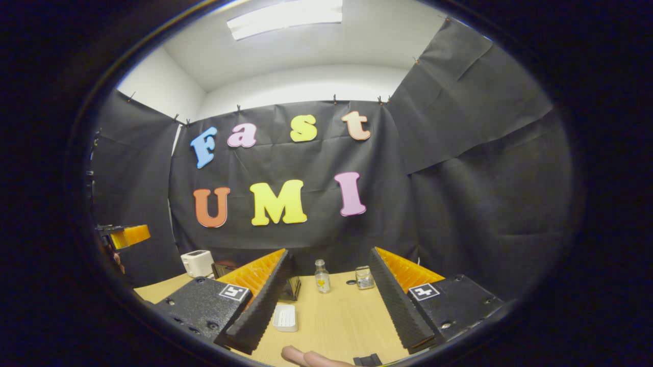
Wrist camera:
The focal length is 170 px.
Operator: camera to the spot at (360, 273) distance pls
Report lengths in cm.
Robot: 64.8 centimetres
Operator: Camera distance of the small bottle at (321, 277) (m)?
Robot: 0.593 metres
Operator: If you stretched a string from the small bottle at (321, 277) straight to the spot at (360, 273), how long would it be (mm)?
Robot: 189 millimetres
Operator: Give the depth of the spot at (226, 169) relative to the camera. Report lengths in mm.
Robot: 977 millimetres
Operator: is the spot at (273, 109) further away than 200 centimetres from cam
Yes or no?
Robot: no
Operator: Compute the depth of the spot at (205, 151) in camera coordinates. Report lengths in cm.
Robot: 94.9 centimetres
